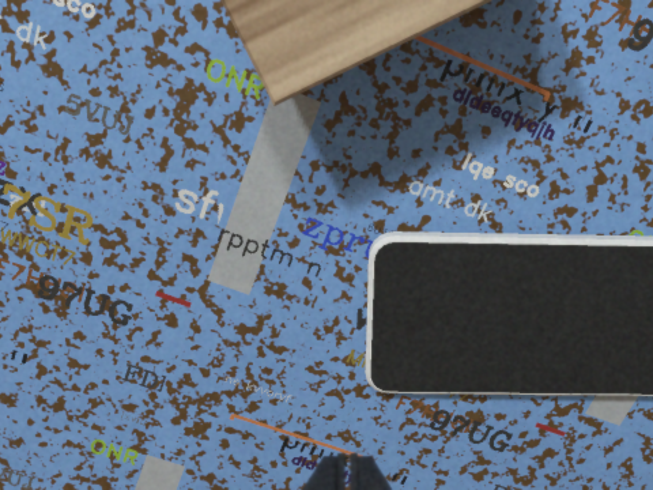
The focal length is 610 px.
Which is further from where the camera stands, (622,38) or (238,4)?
(622,38)

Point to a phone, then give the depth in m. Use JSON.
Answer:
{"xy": [544, 313], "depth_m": 0.235}

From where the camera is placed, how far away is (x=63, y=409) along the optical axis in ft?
0.875

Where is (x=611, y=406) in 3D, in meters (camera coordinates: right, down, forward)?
(0.123, 0.070, 0.258)

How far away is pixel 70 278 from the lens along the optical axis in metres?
0.246

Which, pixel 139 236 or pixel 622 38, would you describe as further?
pixel 139 236

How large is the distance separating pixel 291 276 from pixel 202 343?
0.158 feet

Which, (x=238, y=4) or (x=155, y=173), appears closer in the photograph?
(x=238, y=4)

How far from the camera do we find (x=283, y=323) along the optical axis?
0.250 meters

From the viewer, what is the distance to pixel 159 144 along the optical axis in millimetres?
227

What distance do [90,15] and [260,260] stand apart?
0.104 m

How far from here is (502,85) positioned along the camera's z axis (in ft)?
0.706

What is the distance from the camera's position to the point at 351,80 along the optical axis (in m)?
0.217

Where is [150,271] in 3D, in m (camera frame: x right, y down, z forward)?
(-0.069, 0.010, 0.244)

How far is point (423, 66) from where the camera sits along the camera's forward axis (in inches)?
8.43

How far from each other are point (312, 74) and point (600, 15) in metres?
0.110

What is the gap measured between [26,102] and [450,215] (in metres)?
0.160

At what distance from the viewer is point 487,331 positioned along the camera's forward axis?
0.239 meters
